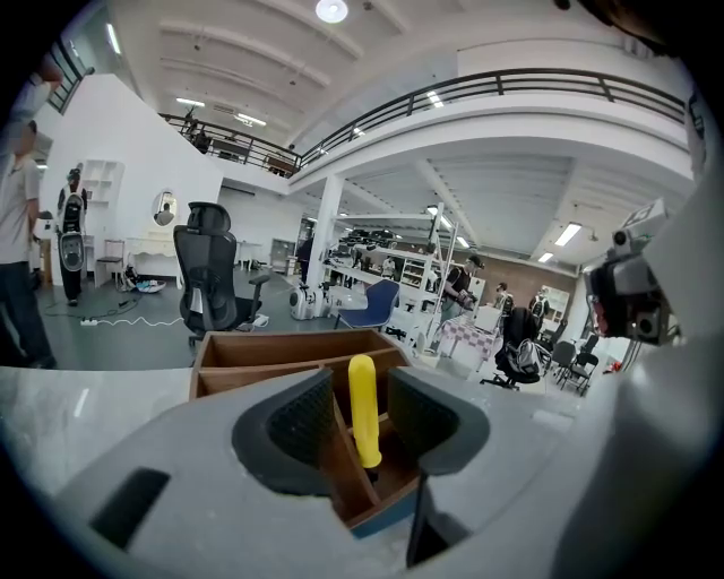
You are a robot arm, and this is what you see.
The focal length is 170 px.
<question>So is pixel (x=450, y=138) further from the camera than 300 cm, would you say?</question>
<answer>No.</answer>
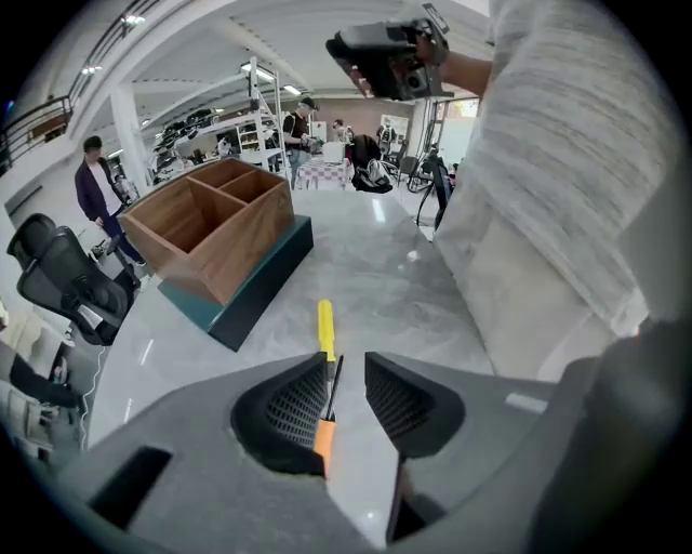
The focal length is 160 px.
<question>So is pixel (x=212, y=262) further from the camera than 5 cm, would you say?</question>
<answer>Yes.</answer>
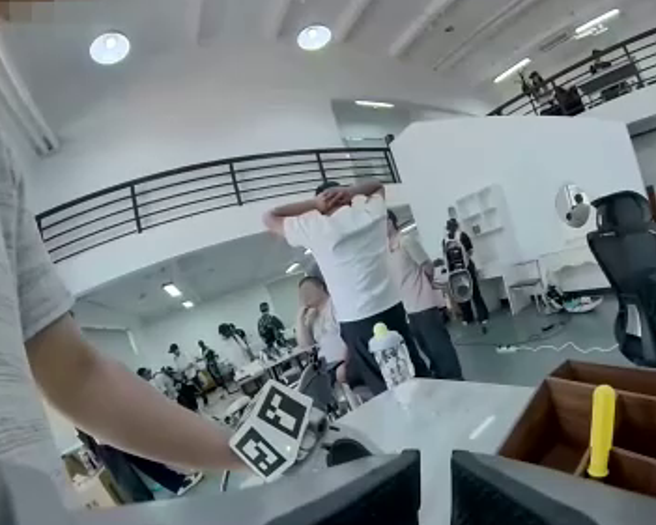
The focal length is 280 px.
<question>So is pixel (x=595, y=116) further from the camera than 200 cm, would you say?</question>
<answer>Yes.</answer>
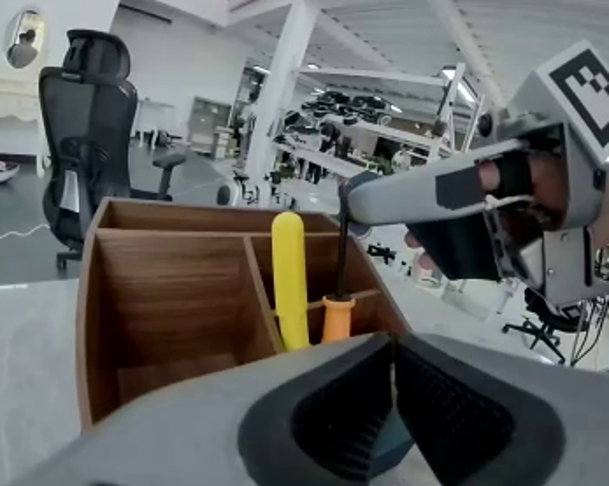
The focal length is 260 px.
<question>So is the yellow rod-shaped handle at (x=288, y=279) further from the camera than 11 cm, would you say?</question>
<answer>Yes.</answer>
